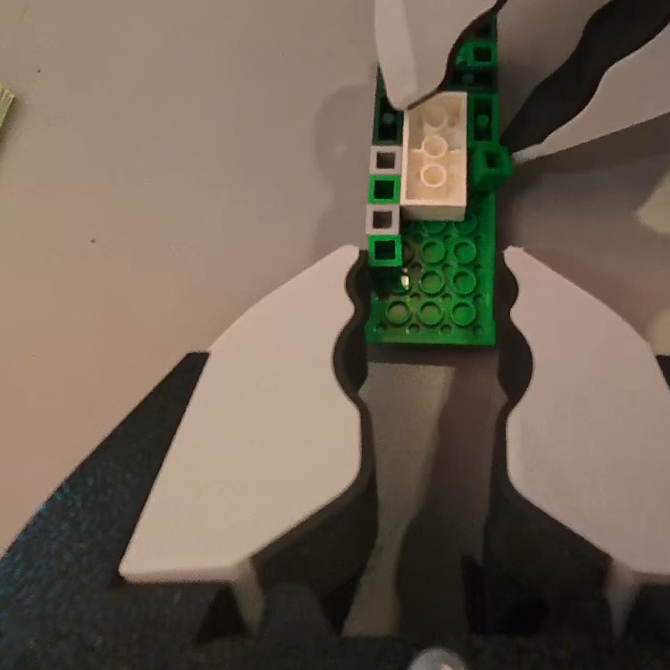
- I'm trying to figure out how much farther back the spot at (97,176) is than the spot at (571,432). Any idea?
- Roughly 9.5 centimetres
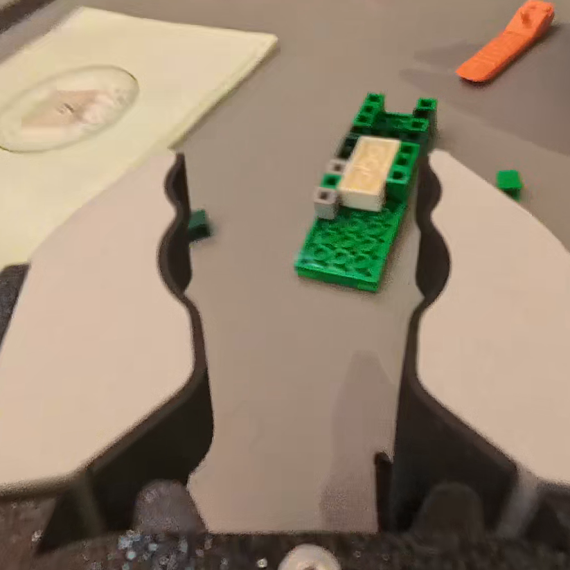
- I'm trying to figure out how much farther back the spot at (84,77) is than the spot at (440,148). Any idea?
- Roughly 9.3 centimetres
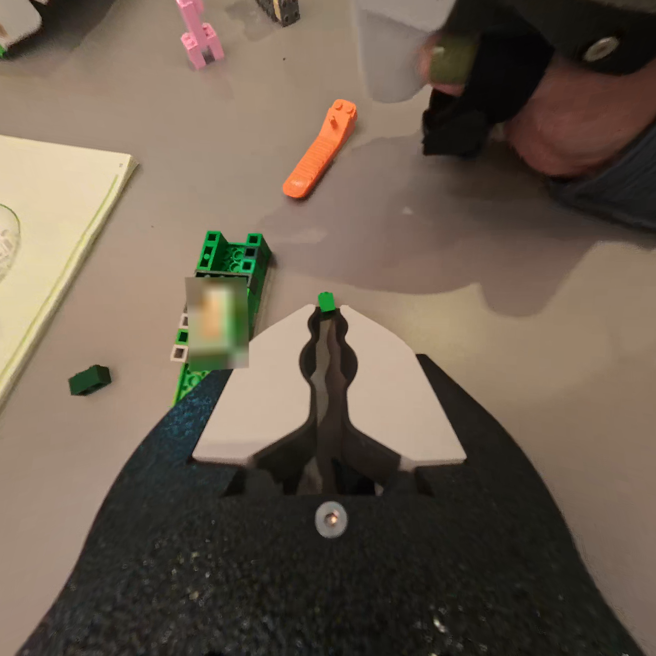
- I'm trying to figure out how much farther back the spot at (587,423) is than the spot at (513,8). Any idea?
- Roughly 5.8 centimetres
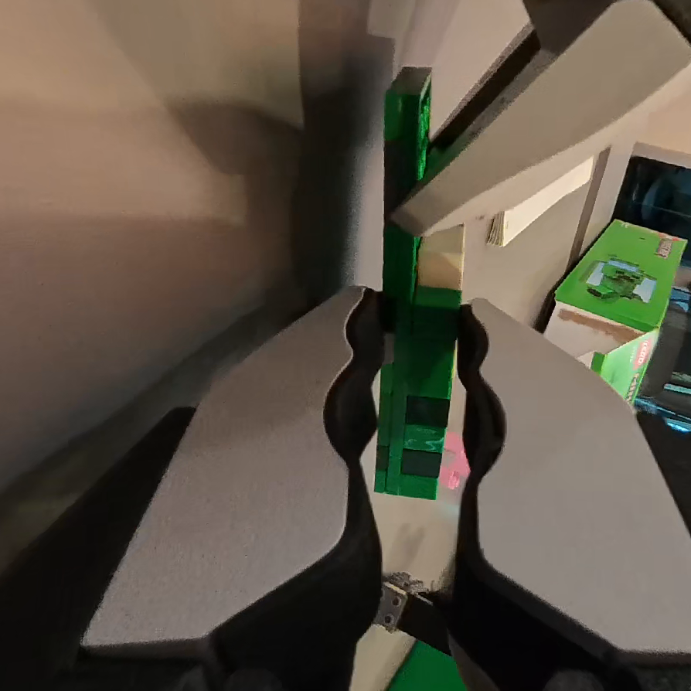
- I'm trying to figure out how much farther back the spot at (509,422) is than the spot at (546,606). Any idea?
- Roughly 2.5 centimetres
